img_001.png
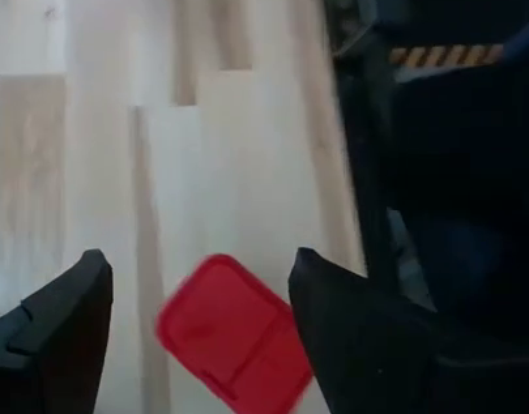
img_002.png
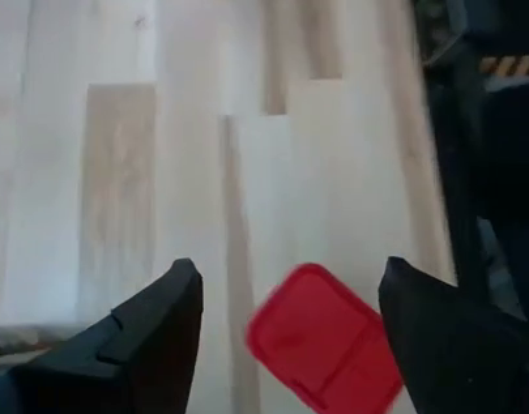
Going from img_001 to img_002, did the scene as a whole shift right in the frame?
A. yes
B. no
A
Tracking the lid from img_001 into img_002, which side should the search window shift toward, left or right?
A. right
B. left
A
